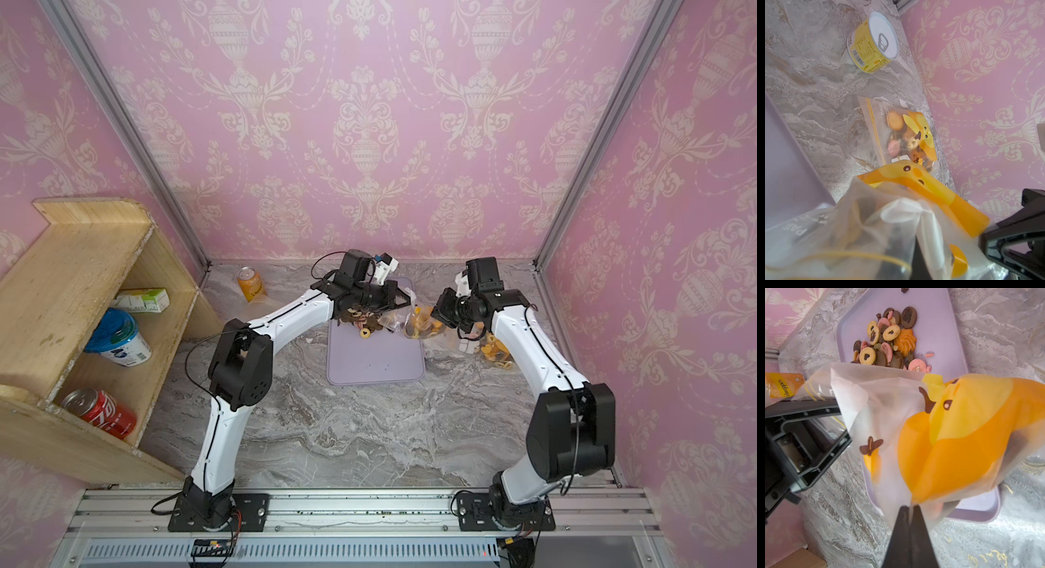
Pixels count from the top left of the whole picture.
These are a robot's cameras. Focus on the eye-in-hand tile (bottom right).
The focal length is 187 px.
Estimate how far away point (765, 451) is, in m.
0.136
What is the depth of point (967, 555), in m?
0.276
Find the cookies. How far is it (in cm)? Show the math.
Location: (887, 336)
Edges: (883, 339), (899, 326)
Apparent size = √((899 − 883)² + (339 − 326)²) = 21 px
Actual size ≈ 3.1 cm
Depth = focal length × actual size ÷ apparent size = 187 × 3.1 ÷ 21 = 27.6 cm
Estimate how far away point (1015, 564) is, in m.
0.235
